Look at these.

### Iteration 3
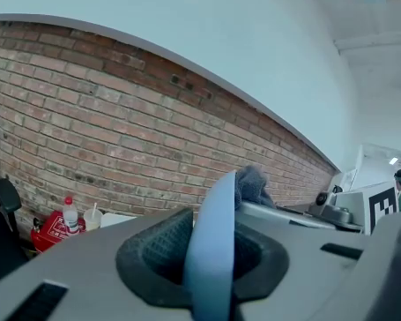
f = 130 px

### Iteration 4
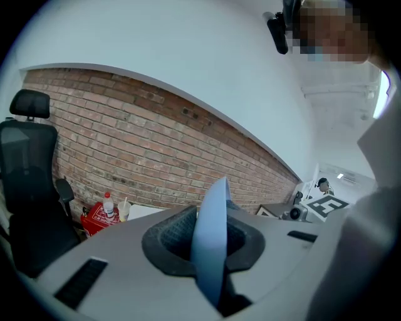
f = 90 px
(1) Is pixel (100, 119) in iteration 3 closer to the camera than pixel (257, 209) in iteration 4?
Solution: yes
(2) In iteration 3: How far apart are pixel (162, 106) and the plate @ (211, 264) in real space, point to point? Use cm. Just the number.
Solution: 63.7
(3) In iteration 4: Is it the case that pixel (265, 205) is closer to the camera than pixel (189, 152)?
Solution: no
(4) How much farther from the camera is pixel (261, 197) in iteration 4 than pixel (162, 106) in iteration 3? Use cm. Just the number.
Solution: 62.8
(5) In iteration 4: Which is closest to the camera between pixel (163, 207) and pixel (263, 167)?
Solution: pixel (163, 207)
